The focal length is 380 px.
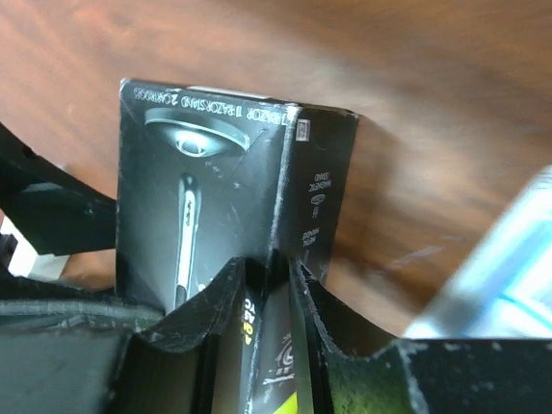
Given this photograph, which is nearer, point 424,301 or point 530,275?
point 530,275

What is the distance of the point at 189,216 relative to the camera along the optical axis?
0.156 m

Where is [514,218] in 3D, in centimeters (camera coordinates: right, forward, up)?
(8.6, 13.5, -0.4)

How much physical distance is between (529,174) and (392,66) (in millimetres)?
65

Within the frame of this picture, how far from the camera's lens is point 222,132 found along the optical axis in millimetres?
137

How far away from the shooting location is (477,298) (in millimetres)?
146

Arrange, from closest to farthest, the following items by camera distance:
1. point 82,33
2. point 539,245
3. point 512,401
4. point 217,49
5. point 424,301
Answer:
point 512,401 < point 539,245 < point 424,301 < point 217,49 < point 82,33

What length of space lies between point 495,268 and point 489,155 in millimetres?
42

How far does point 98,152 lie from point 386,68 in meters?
0.226

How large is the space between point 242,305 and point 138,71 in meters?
0.188

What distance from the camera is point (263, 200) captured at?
0.430 feet

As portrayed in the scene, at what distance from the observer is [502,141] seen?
13.5 cm

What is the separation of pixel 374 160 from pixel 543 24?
71mm

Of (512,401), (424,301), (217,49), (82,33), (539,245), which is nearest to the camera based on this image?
(512,401)

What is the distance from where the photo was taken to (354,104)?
165 mm

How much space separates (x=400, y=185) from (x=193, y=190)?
0.279ft

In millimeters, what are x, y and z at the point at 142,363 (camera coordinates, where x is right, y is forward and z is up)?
(-15, 41, -17)

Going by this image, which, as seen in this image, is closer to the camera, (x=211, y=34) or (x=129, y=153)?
(x=129, y=153)

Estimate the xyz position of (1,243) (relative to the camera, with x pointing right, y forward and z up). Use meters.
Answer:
(-0.144, 0.195, -0.019)

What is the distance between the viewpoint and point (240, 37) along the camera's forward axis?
0.196 meters

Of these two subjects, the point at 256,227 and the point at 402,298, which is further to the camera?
the point at 402,298

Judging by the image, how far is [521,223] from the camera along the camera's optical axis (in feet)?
0.440

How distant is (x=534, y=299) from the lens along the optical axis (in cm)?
13.5
